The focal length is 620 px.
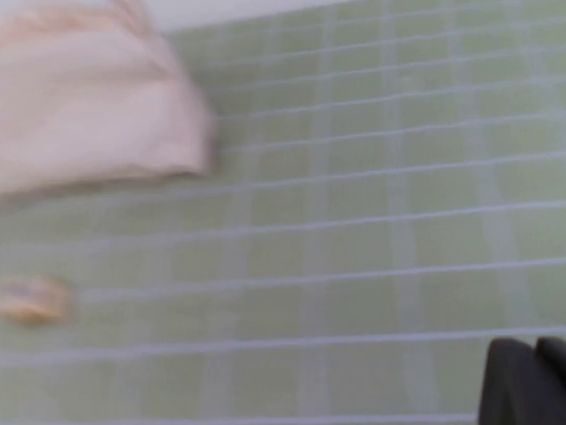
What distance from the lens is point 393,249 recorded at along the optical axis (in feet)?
1.04

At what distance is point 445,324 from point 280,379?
78 millimetres

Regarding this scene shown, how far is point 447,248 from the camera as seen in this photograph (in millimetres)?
311

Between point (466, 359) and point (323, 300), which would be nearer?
point (466, 359)

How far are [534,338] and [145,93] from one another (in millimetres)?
247

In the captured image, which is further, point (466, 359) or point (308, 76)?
point (308, 76)

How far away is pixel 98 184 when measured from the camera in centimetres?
41.0

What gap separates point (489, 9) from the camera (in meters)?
0.48

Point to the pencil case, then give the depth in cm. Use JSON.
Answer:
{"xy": [67, 105], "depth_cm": 37.4}

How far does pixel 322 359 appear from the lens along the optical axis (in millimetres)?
281

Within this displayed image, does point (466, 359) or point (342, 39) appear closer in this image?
point (466, 359)

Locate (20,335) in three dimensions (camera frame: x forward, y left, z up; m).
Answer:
(0.336, 0.142, -0.067)

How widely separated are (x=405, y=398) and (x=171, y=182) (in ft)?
0.68

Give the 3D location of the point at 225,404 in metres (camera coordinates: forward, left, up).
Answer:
(0.276, 0.026, -0.085)

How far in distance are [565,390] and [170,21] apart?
0.53m

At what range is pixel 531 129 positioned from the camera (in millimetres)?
365

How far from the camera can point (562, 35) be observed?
43.1cm

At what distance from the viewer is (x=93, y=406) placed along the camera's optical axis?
0.956 ft

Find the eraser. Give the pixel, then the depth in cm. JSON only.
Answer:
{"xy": [30, 299], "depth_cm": 34.7}
